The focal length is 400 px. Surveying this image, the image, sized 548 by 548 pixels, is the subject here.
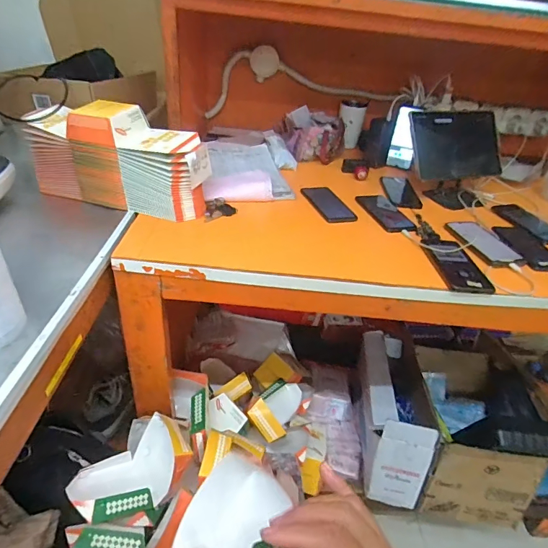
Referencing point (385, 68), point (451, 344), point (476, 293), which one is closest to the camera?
point (476, 293)

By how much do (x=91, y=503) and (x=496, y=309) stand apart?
2.475ft

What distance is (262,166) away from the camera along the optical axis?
1.034m

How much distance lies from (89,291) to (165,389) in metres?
0.307

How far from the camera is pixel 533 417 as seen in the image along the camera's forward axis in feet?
3.372

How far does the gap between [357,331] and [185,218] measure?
3.130 ft

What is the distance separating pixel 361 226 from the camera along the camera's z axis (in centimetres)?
86.0

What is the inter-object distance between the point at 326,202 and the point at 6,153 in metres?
0.855

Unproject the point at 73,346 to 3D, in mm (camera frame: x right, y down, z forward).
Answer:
(-298, 108, 601)

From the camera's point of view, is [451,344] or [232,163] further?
[451,344]

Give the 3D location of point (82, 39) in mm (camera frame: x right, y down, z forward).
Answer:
(-503, -616, 1060)

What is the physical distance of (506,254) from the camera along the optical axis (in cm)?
81.5

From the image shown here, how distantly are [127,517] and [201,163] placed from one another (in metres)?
0.639

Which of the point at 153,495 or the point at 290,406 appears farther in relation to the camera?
the point at 290,406

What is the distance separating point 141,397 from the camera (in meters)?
0.840

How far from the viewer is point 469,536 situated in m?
1.161

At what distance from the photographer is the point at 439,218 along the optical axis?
93.7 centimetres

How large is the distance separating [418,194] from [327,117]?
365 millimetres

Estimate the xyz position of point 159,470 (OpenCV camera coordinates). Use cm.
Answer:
(-21.7, 37.3, 76.7)

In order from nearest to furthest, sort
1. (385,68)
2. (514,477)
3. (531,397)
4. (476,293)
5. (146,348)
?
(476,293) < (146,348) < (514,477) < (531,397) < (385,68)

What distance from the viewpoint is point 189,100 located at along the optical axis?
3.939 ft

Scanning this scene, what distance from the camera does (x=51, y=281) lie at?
607 mm

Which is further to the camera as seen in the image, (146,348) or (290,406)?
(290,406)
